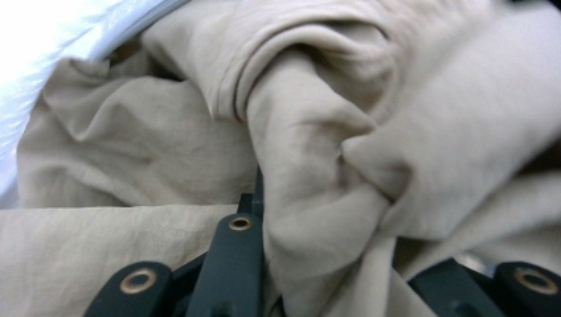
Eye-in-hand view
camera range to the spot at pixel (390, 198): 0.06m.
the spot at pixel (125, 303) range from camera: 0.05m.
nearer to lens (the spot at pixel (410, 278) / the spot at pixel (327, 77)): The spot at pixel (410, 278).
sensor-to-spot at pixel (259, 238) distance: 0.07m.
the spot at pixel (259, 238) to the spot at pixel (308, 172) straight line: 0.02m.
